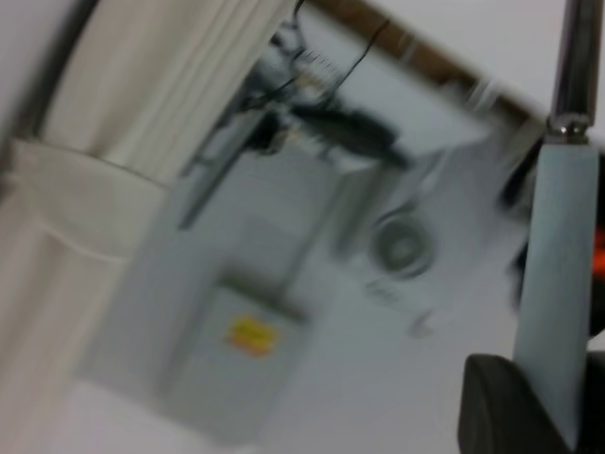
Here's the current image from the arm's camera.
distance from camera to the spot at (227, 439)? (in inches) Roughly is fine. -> 139 inches
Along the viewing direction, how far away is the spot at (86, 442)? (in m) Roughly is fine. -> 3.51 meters
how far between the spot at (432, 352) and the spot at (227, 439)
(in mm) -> 1262 millimeters
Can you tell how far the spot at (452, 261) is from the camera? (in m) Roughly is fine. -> 3.35 meters
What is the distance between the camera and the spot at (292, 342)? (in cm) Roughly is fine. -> 349 centimeters
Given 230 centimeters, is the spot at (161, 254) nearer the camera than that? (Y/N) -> N
